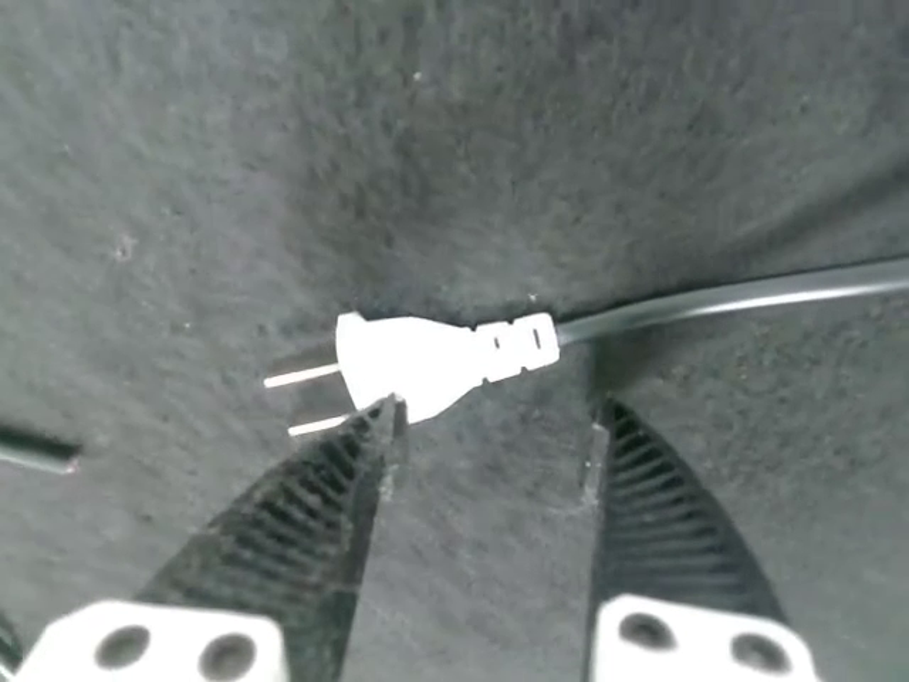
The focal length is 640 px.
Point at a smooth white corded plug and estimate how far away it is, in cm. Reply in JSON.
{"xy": [428, 363], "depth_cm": 11.8}
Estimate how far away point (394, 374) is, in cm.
11.9
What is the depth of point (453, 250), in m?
0.106
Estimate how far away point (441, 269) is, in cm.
10.8
